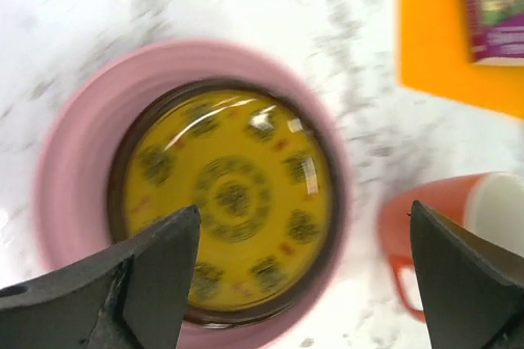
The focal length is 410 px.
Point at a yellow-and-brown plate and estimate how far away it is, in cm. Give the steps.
Position in the image: (226, 146)
Edge pixels: (147, 109), (309, 285)
Apparent size = √((309 - 147)² + (285 - 109)²) = 239 px
True size ≈ 15.5 cm
Distance = focal length · true size / apparent size = 410 · 15.5 / 239 = 26.6 cm
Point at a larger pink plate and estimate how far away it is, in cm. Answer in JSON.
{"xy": [71, 230], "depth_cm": 22.4}
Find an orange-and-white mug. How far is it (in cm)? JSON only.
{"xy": [492, 204], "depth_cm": 31.0}
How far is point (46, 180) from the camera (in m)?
0.209
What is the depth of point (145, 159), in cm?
23.3
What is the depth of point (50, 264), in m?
0.205
